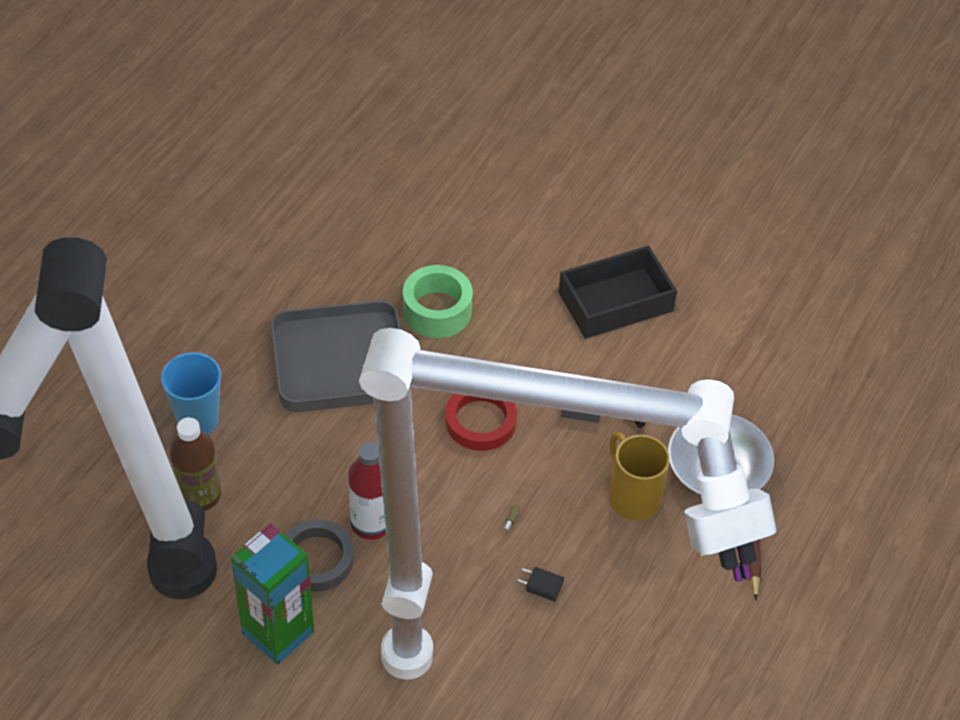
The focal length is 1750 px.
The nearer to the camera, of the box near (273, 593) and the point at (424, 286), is the box near (273, 593).
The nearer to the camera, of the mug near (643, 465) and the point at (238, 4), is the mug near (643, 465).
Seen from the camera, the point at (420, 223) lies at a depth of 2.86m.
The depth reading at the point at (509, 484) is 2.56m.
